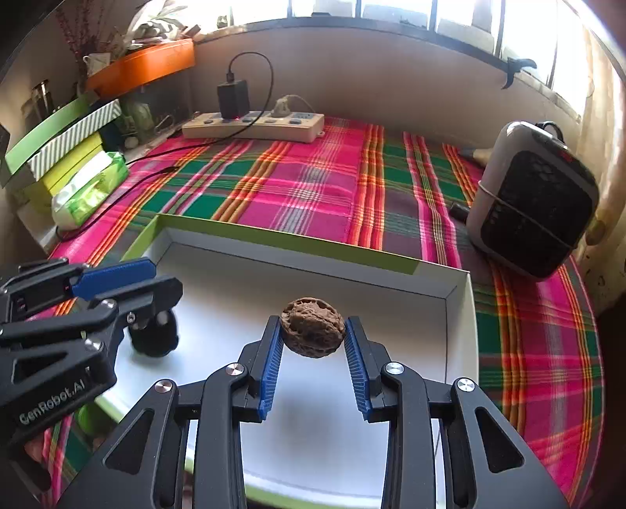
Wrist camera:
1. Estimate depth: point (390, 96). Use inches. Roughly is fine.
14
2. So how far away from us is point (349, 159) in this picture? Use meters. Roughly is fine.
0.29
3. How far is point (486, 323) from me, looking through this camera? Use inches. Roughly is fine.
6
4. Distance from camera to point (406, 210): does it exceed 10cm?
yes
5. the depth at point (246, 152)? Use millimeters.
300
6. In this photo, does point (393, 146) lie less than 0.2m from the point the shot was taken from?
no
